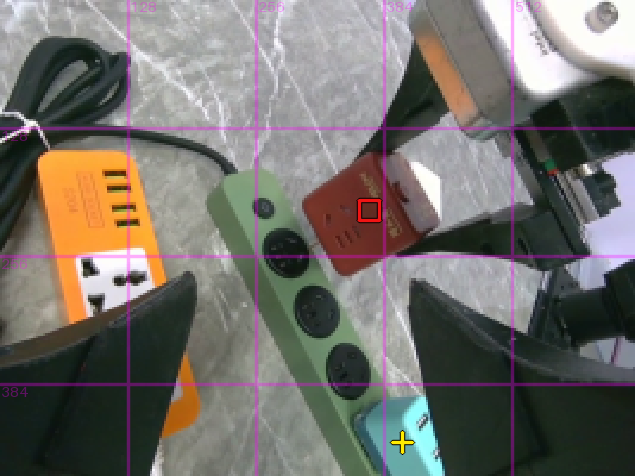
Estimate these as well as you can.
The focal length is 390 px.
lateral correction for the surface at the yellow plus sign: 54 millimetres to the right
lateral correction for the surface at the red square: Right
